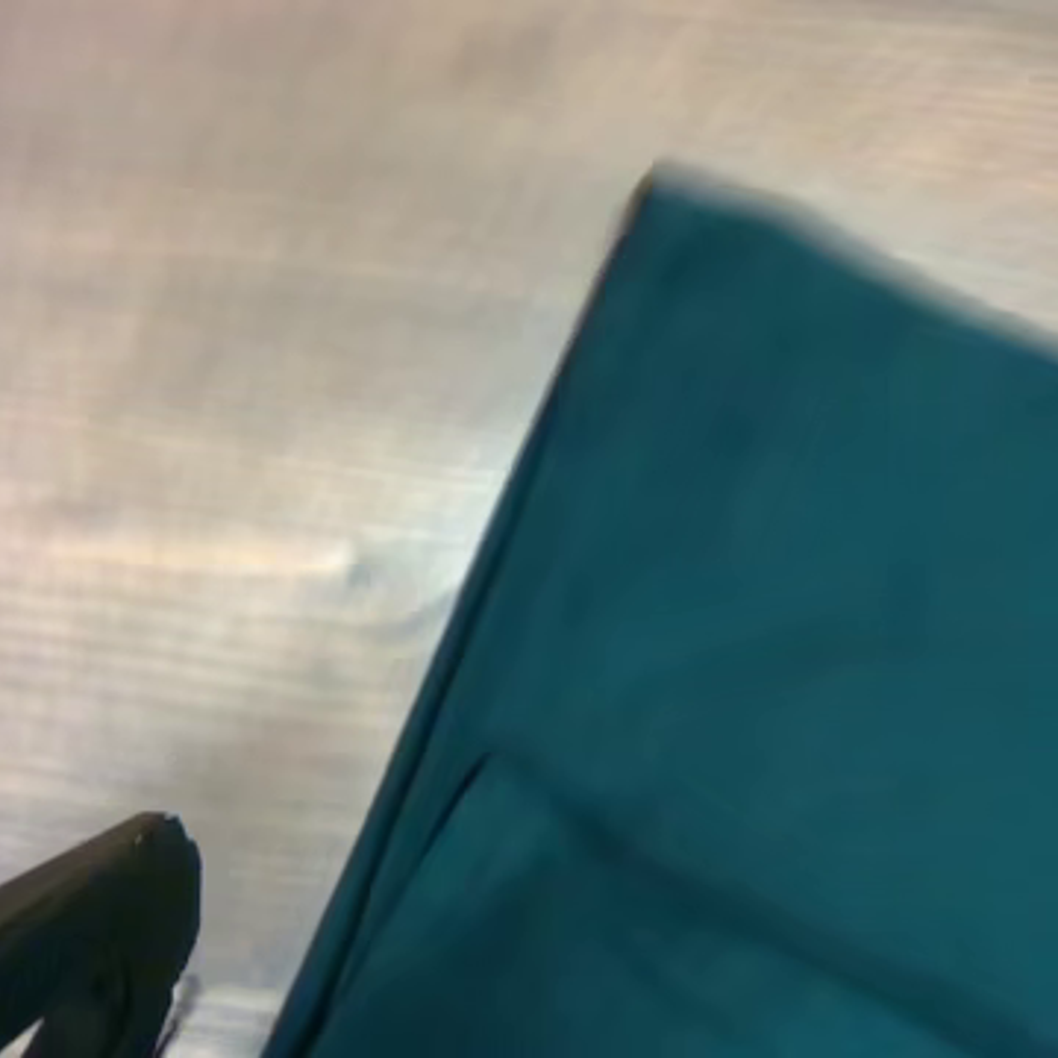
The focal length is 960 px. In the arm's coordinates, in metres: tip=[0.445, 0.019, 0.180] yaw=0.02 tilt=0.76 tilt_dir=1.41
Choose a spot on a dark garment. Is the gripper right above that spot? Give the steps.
Dark garment: pixel (918, 621)
Where the gripper would land: (539, 830)
Gap right in the picture: about 0.118 m
Gap up in the picture: about 0.065 m
Picture right, in the arm's axes = (cos(yaw), sin(yaw)) = (cos(0.02), sin(0.02)) = (1.000, 0.020)
Picture up, in the arm's axes = (-sin(yaw), cos(yaw)) = (-0.020, 1.000)
Move = gap right * picture right + gap up * picture up = 0.118 * (1.000, 0.020) + 0.065 * (-0.020, 1.000) = (0.117, 0.067) m
Target = tip + move = (0.445, 0.019) + (0.117, 0.067) = (0.562, 0.086) m
Distance to move = sqrt(0.117^2 + 0.067^2) = 0.135 m
Lined up (within 0.02 m)? 0.135 >= 0.02, so no
